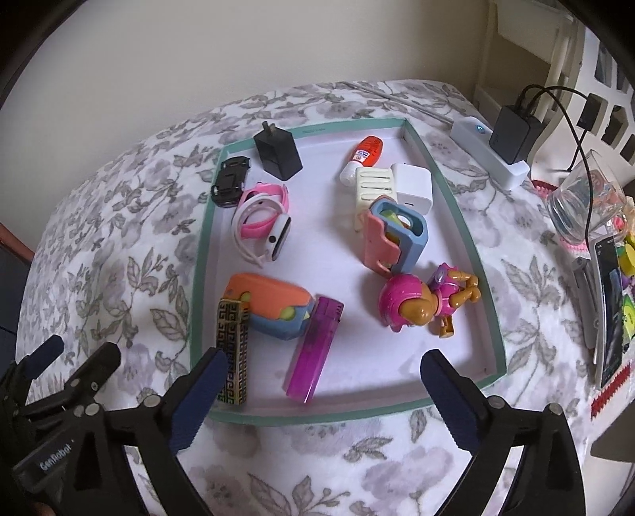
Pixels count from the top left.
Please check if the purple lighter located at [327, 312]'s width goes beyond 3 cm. nope
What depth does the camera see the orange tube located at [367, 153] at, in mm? 227 mm, roughly.
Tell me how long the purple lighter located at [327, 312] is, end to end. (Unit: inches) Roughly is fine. Around 3 in long.
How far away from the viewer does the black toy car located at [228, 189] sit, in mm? Estimated at 221 mm.
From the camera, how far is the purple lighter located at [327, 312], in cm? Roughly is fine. It's about 18 cm away.
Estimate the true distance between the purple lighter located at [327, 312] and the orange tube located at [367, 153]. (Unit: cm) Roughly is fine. It comes to 17 cm.
